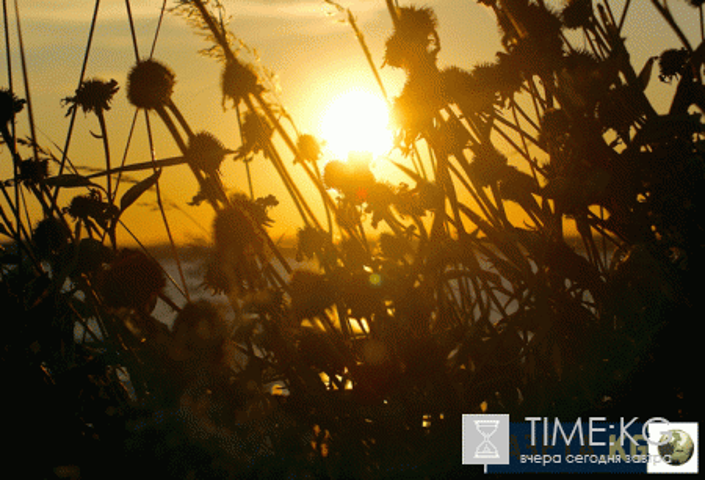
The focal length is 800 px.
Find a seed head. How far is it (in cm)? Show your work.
Location: (149, 83)
Endpoints: (135, 105), (163, 65)
Apparent size = √((163 − 135)² + (105 − 65)²) = 49 px
True size ≈ 2.5 cm
Distance from the camera = focal length × true size ÷ apparent size = 800 × 2.5 ÷ 49 = 40.8 cm
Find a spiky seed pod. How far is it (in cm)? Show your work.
Location: (132, 281)
Endpoints: (101, 292), (162, 272)
Apparent size = √((162 − 101)² + (292 − 272)²) = 64 px
True size ≈ 3.4 cm
Distance from the camera = focal length × true size ÷ apparent size = 800 × 3.4 ÷ 64 = 42.5 cm
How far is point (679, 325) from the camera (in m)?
0.350
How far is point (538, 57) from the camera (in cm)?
42.6
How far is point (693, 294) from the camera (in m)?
0.352
